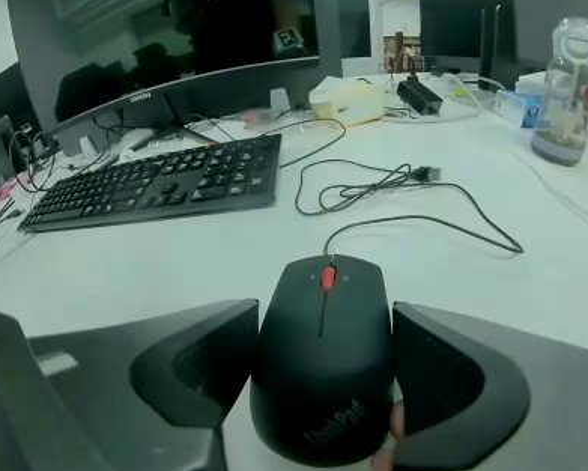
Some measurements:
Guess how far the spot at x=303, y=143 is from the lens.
Roughly 30.3cm.

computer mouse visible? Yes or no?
Yes.

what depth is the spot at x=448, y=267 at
Roughly 12.2cm.

